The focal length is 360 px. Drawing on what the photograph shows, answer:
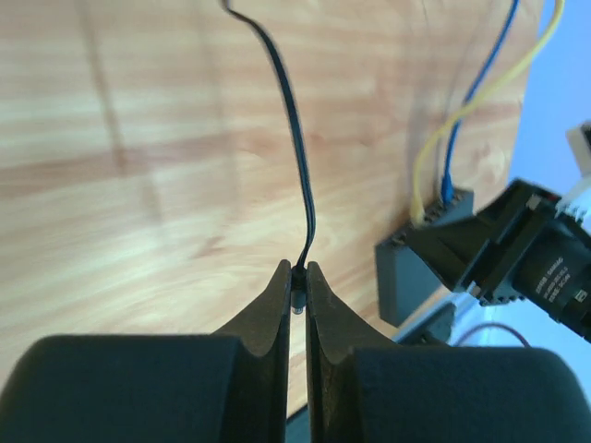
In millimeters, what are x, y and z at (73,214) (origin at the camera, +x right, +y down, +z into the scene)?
(-112, -5, 175)

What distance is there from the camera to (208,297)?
24.2cm

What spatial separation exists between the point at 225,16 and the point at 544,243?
0.854ft

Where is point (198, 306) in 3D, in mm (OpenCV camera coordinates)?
(-69, 55, 239)

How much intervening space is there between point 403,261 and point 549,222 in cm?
13.4

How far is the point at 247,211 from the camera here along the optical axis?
24.5 centimetres

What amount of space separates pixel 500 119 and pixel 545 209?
281 millimetres

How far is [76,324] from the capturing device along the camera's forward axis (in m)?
0.189

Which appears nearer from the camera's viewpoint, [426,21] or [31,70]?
[31,70]

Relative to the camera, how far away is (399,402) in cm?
3.0

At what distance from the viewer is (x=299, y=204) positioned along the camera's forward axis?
10.86 inches

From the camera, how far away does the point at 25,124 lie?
15.3 cm

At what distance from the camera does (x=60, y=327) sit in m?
0.184

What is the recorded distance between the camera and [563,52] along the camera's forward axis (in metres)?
0.510

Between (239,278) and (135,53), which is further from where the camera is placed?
(239,278)

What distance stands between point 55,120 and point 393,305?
331 mm

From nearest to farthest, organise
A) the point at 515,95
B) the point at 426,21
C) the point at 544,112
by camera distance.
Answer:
the point at 426,21 → the point at 515,95 → the point at 544,112

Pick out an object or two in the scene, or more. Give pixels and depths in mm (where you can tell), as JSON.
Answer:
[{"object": "switch", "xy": [406, 277], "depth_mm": 371}, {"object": "small black plug", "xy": [297, 293], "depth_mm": 109}, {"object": "thin black cord", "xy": [300, 157]}]
